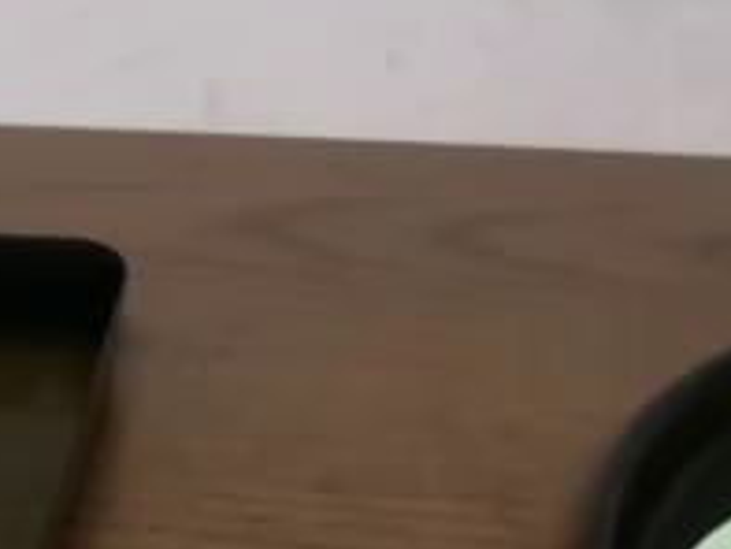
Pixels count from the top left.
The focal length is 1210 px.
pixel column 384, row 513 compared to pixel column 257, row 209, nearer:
pixel column 384, row 513
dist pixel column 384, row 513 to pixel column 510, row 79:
12 in
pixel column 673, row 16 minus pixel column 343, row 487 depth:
8 in
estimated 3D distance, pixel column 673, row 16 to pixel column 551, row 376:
9 in
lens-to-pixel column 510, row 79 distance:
24 in
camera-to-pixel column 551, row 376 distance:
17 in
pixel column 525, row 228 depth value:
21 in
